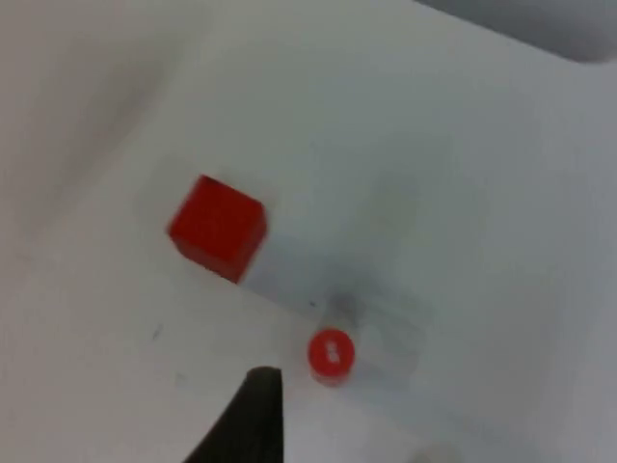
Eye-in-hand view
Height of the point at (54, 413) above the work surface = 0cm.
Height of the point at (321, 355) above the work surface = 6cm.
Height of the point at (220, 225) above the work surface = 5cm.
